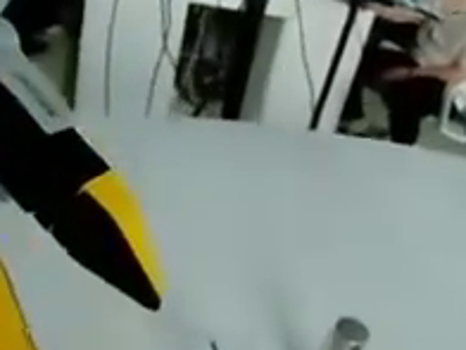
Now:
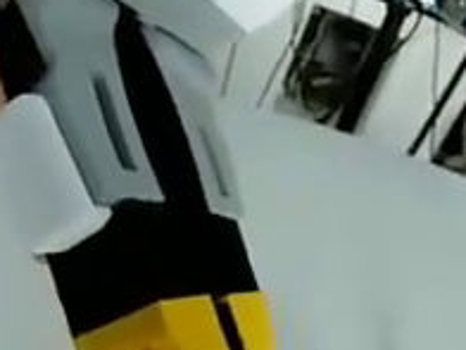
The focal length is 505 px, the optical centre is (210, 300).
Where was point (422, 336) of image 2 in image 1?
[319, 297]
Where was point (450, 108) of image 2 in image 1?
[342, 75]
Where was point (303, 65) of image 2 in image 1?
[191, 66]
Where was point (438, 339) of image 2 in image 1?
[337, 296]
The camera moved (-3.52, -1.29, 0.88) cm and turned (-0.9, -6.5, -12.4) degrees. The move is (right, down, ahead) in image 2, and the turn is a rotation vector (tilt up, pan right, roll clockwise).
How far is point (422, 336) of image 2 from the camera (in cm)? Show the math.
Same point in image 1: (319, 297)
Lens distortion: too large to triangulate
Depth: about 35.0 cm
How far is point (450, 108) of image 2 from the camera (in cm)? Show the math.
Same point in image 1: (342, 75)
Lens distortion: too large to triangulate
Depth: about 187.5 cm
